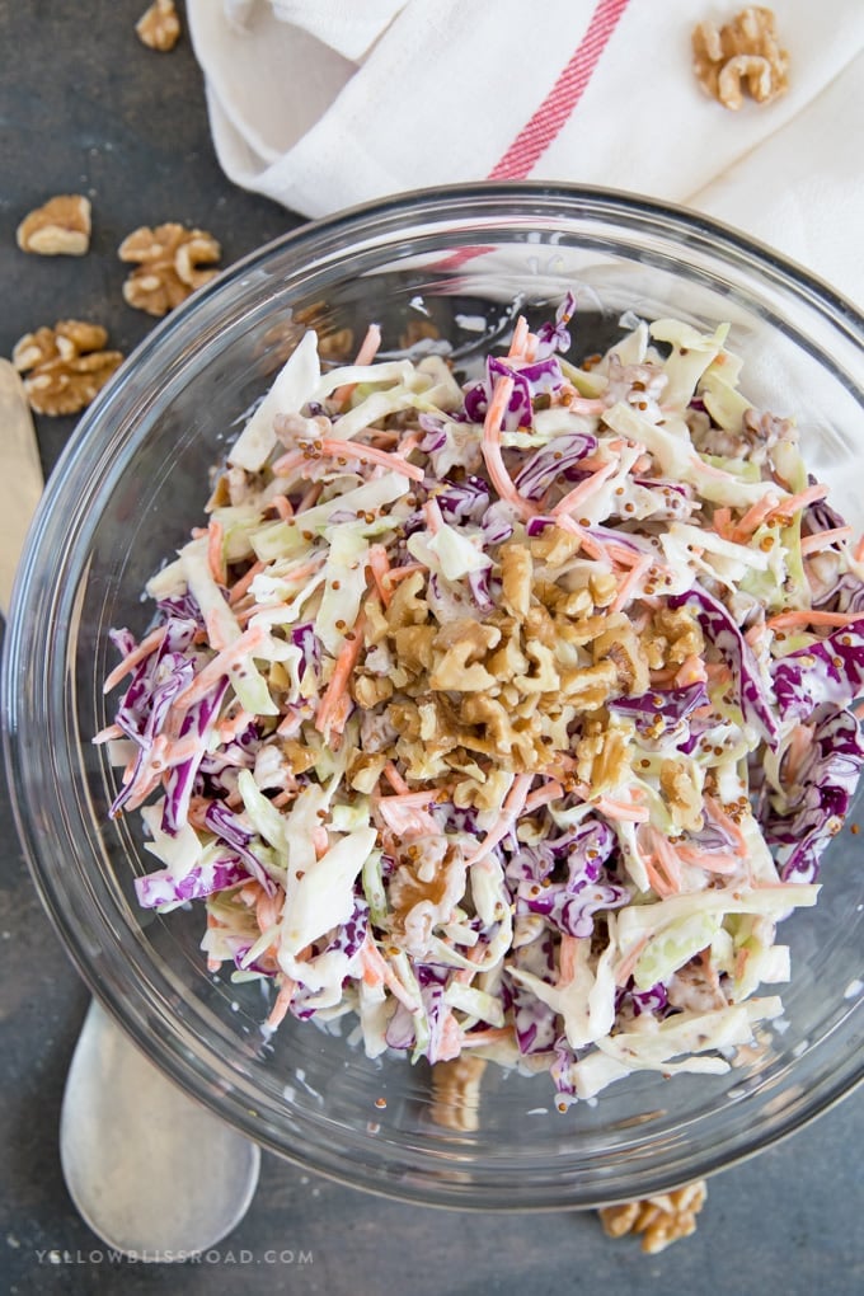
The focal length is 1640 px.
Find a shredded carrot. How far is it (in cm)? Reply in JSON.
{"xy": [494, 447], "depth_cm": 41.0}
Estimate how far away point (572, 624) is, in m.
0.40
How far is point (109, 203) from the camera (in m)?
0.50
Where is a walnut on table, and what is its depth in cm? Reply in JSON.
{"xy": [65, 366], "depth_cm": 49.2}
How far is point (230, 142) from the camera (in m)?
0.48
